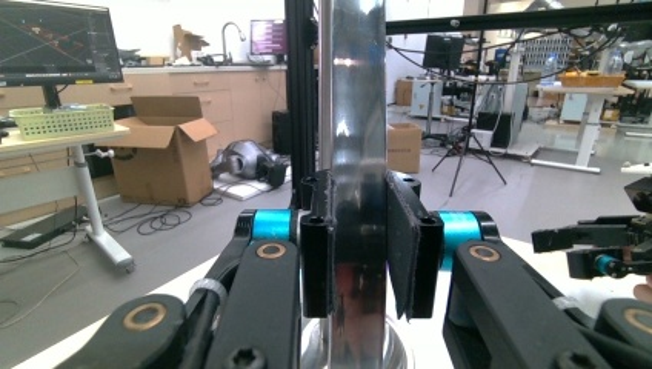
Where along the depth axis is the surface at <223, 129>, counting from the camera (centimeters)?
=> 287.6 centimeters
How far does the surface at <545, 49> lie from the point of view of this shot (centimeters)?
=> 339.1 centimeters
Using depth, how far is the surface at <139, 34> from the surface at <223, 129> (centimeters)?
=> 92.5 centimeters
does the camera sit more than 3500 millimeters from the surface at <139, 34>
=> No
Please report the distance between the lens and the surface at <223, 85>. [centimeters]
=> 280.9 centimeters
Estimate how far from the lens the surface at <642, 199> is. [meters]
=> 0.321 meters
